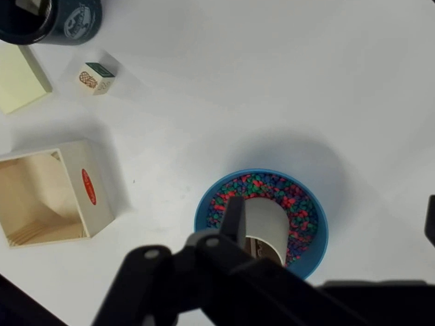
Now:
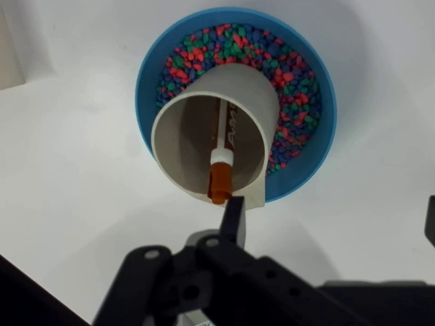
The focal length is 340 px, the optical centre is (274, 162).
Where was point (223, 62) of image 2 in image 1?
[248, 197]
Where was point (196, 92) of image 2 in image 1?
hidden
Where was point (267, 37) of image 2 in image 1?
[275, 178]
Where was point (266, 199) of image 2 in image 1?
hidden
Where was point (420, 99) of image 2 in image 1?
[388, 196]
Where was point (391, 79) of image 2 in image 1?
[364, 187]
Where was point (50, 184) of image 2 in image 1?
hidden
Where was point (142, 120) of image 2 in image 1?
hidden
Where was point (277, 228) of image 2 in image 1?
hidden
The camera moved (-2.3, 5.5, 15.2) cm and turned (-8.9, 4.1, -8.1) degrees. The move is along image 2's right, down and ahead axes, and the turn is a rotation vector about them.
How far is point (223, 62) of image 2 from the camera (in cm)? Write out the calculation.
Same point in image 1: (248, 197)
Lens distortion: small
Without the rotation = (248, 197) rotated by (8.9, -4.1, 8.1) degrees = (223, 139)
Shift in y = 139 - 62 = 77 px
Pixels from centre = 139 - 162 = -23 px
Depth = (focal length * move down - pixels from centre * move ahead) / shift = (340 * 5.5 - (-23) * 15.2) / 77 = (1870 - (-349.6)) / 77 = 2219.6 / 77 = 28.8 cm
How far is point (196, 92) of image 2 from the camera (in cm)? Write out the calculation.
Same point in image 1: hidden, so can't triangulate
Depth by eye ~ 20.8 cm
